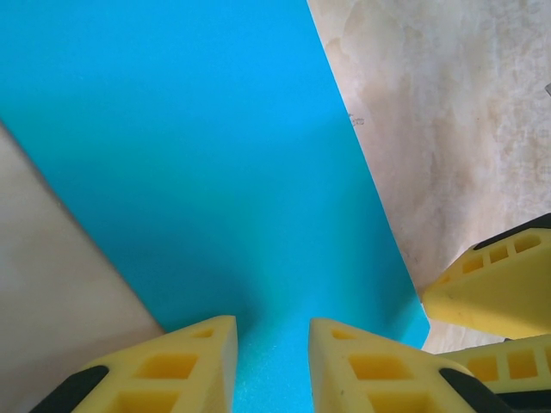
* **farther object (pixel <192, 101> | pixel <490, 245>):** pixel <490, 245>
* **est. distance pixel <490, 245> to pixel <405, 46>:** 9.9 centimeters
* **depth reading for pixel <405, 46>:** 16.0 centimeters
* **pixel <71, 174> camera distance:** 7.1 centimeters
